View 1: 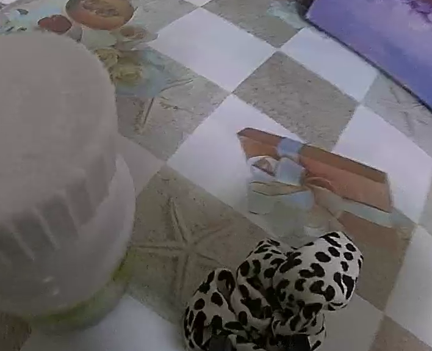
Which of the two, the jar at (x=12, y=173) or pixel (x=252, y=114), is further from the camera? Pixel (x=252, y=114).
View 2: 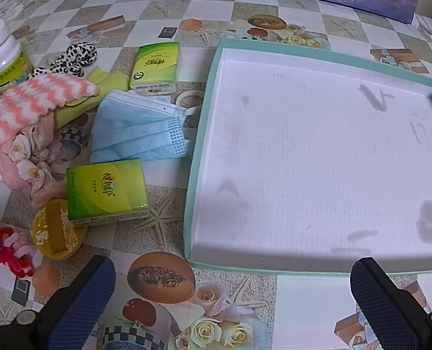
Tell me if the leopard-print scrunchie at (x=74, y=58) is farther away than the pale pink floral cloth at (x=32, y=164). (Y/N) Y.
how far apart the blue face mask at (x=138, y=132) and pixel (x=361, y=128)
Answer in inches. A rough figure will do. 9 in.
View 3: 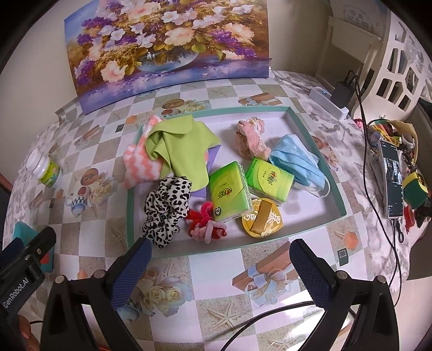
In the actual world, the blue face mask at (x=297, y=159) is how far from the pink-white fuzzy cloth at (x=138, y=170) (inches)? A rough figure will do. 8 in.
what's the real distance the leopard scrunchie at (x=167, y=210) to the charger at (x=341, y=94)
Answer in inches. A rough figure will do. 18 in.
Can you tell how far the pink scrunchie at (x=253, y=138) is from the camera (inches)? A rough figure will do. 9 in.
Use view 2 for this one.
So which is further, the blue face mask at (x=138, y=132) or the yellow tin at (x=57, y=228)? The blue face mask.
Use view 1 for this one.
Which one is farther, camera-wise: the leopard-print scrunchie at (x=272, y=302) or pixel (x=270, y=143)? Pixel (x=270, y=143).
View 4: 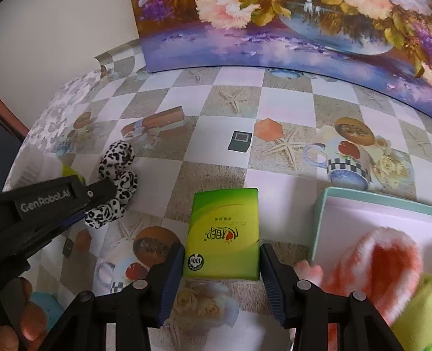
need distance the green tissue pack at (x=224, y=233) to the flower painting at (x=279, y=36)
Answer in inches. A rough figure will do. 10 in.
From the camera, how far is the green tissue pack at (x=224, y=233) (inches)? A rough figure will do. 4 in.
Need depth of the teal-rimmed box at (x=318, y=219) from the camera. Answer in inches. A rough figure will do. 5 in.
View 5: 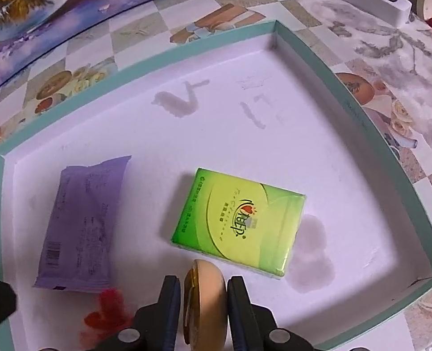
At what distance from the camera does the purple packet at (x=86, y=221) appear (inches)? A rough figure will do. 7 in.
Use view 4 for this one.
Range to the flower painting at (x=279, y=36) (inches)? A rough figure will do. 8 in.
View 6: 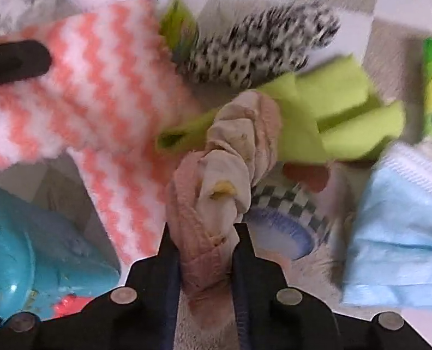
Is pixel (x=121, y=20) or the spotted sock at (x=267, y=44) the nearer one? Pixel (x=121, y=20).
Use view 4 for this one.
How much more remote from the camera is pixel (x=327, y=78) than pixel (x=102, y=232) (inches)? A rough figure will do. 2 in.
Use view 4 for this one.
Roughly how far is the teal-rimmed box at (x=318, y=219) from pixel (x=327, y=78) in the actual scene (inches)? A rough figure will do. 9 in.
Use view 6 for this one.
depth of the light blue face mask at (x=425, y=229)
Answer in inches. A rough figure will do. 5 in.
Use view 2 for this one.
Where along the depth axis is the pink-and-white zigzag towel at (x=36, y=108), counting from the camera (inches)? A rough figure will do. 8 in.
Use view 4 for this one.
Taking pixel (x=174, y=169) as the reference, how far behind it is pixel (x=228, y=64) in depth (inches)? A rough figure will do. 3 in.
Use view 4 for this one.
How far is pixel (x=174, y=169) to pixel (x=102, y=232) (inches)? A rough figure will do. 4 in.
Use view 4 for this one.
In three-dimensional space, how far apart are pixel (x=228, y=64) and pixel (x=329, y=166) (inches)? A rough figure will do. 8 in.
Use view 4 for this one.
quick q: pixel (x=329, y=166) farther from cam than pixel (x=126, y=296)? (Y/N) Y.
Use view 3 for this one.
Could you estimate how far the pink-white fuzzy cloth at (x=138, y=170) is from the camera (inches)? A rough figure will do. 8 in.
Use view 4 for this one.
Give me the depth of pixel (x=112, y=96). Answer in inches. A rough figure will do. 12 in.
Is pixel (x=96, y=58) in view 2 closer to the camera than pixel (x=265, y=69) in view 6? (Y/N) N.
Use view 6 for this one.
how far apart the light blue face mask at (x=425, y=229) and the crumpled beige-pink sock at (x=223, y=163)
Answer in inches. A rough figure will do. 4 in.
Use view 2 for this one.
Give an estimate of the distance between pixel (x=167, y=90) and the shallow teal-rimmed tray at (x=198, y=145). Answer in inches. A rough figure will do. 4 in.
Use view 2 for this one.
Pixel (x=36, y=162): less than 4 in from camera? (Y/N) N.
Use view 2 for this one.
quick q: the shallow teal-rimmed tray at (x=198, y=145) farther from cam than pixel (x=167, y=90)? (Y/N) N.
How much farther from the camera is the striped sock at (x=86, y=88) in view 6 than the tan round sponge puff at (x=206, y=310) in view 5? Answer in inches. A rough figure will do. 2 in.
